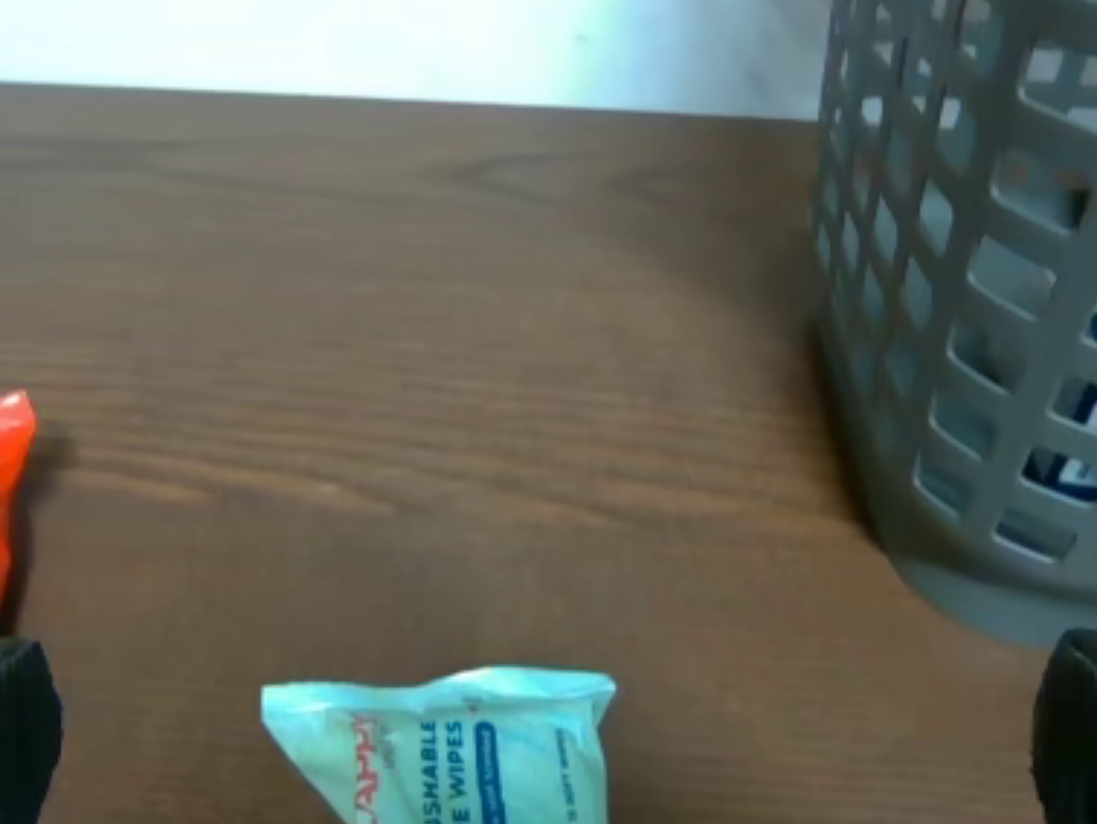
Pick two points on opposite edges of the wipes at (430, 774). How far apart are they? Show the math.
Actual size ~ 6.7 cm
Opposite edges: (306, 774), (605, 774)
Size in pixels = 605 - 306 = 299 px
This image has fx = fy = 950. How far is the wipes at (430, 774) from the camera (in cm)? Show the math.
Distance = focal length * actual size / size in pixels = 950 * 6.7 / 299 = 21.3 cm
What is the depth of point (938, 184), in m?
0.25
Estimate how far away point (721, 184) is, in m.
0.51
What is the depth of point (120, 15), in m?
0.57
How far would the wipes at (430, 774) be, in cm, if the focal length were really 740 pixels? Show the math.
Distance = focal length * actual size / size in pixels = 740 * 6.7 / 299 = 16.6 cm
